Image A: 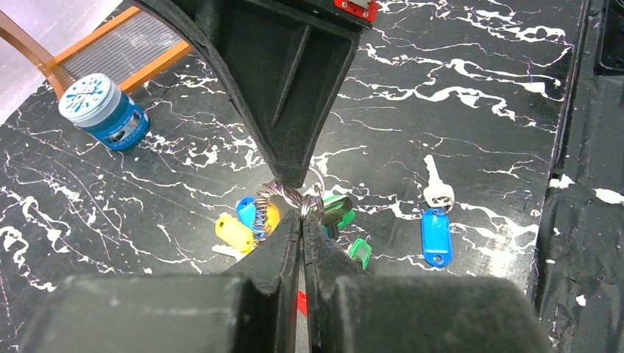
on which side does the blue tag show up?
Right
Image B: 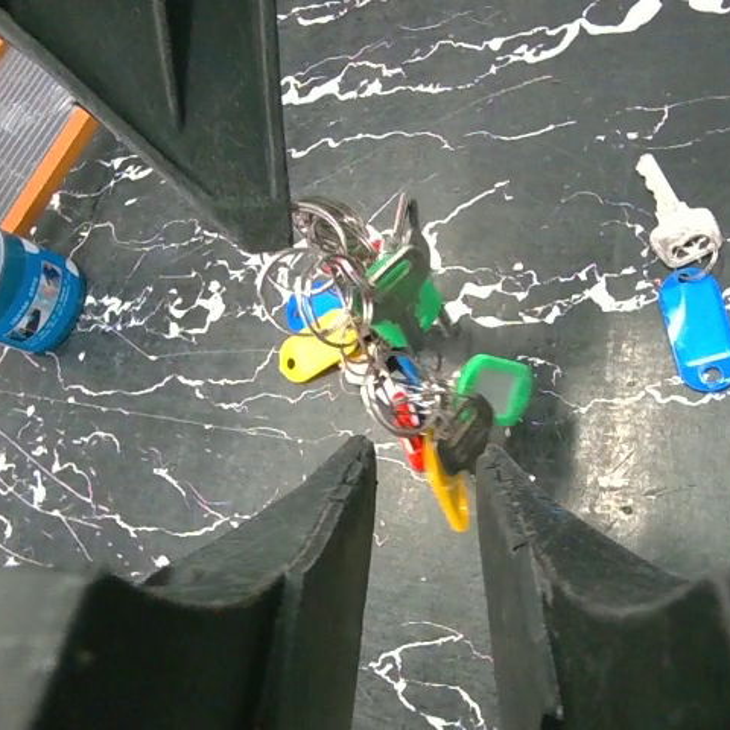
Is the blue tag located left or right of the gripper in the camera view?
Right
